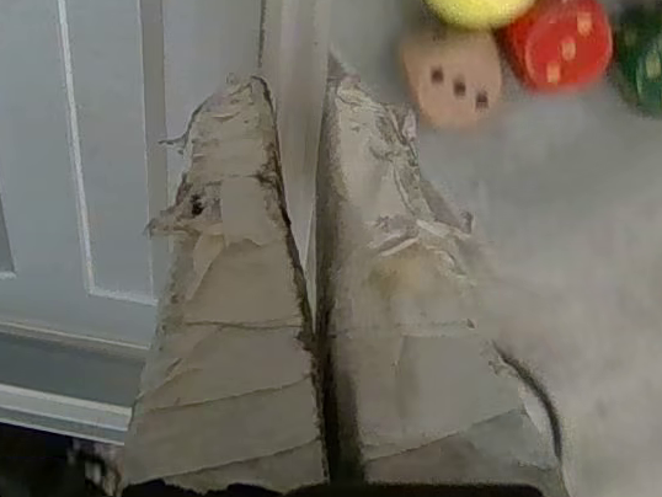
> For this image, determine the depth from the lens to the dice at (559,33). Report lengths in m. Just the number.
0.409
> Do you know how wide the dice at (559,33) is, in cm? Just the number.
5.5
